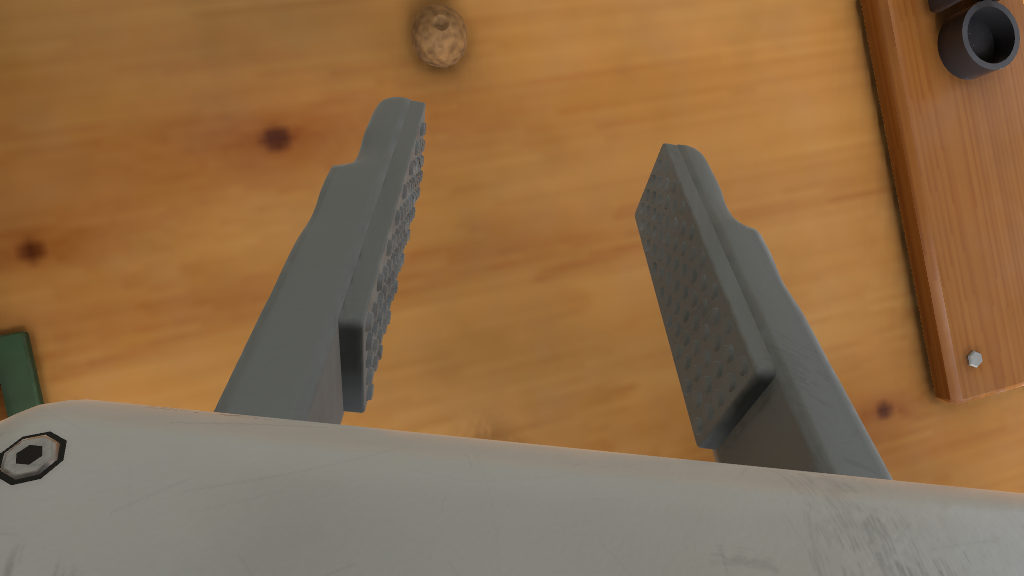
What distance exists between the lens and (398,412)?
0.322 m

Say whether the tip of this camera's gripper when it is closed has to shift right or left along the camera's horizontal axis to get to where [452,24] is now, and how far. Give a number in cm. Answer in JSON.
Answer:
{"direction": "left", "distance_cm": 3.9}

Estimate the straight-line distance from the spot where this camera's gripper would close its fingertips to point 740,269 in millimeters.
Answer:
65

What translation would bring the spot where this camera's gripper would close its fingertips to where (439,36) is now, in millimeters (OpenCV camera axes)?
(-46, -101, 158)

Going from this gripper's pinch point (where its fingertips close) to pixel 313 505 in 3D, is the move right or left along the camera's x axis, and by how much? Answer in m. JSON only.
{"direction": "left", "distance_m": 0.022}

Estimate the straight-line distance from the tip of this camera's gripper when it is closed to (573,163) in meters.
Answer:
0.209

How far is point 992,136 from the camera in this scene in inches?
14.86

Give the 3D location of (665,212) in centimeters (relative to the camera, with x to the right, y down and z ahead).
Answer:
(3.5, -1.7, 12.3)

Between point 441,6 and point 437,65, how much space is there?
3.1cm

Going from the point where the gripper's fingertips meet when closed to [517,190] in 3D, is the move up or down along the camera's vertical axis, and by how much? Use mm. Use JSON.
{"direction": "up", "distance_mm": 23}

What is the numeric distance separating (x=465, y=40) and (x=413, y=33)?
0.029 metres

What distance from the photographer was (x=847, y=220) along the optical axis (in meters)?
0.379

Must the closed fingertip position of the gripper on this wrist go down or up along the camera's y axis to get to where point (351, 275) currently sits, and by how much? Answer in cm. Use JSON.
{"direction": "down", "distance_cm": 3.5}

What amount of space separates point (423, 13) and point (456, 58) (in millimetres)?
29

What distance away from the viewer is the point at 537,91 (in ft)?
1.117

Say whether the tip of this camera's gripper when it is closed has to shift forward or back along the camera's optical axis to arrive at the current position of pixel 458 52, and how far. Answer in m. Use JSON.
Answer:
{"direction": "forward", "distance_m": 0.169}

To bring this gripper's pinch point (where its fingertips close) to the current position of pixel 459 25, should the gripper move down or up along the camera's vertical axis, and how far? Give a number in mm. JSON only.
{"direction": "up", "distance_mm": 109}

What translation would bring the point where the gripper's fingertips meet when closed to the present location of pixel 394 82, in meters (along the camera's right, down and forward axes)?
(-0.077, -0.086, 0.183)

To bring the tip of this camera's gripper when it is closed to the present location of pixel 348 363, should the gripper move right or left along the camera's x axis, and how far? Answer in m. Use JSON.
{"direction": "left", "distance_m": 0.030}

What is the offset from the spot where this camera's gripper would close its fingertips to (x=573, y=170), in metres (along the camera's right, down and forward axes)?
(0.032, -0.037, 0.202)
